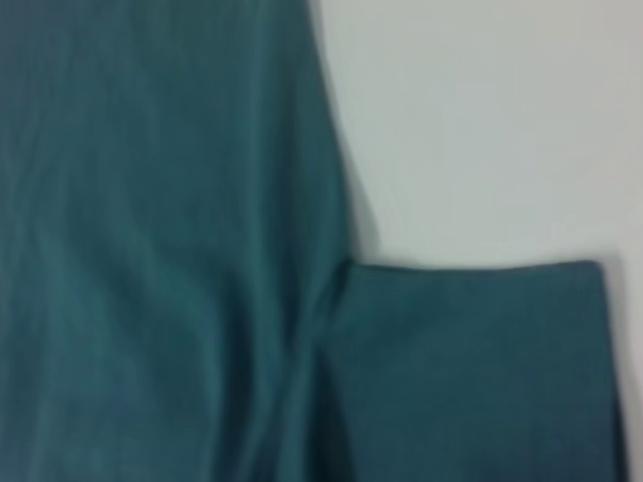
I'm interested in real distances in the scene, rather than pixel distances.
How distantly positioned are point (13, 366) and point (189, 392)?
10.3 cm

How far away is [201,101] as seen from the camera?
12.65 inches

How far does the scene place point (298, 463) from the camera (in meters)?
0.233

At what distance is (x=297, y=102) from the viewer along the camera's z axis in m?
0.290

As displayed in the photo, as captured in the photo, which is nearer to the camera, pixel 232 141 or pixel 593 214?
pixel 593 214

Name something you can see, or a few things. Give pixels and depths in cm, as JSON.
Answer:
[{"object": "flat sleeve", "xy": [471, 395], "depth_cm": 21.8}]

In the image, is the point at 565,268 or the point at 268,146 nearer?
the point at 565,268

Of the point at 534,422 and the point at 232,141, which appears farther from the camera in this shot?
the point at 232,141

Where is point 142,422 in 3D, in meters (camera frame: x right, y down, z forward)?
(-0.065, 0.066, 0.275)

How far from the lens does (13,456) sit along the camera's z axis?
1.000ft

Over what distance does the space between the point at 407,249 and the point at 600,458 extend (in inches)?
3.33

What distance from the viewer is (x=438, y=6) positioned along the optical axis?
27.5cm

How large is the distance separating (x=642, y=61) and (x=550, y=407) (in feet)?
0.345

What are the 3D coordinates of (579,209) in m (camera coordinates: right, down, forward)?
(0.074, -0.009, 0.222)

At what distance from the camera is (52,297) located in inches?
12.91

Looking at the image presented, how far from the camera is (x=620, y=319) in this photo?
0.206m

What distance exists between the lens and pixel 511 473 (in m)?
0.205

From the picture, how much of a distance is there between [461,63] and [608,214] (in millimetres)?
77
